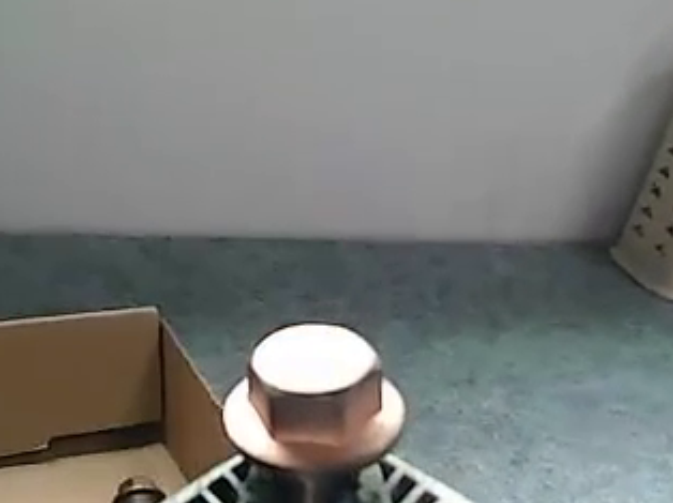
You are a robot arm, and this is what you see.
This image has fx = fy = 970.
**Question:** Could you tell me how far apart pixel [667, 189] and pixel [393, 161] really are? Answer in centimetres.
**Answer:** 21.0cm

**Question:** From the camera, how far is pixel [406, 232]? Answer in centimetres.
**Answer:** 65.2cm

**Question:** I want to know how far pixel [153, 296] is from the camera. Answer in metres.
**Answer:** 0.515m

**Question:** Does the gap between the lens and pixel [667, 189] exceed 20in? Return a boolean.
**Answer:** true

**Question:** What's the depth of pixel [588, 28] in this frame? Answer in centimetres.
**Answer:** 62.2cm

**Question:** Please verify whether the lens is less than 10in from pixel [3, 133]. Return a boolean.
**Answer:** false

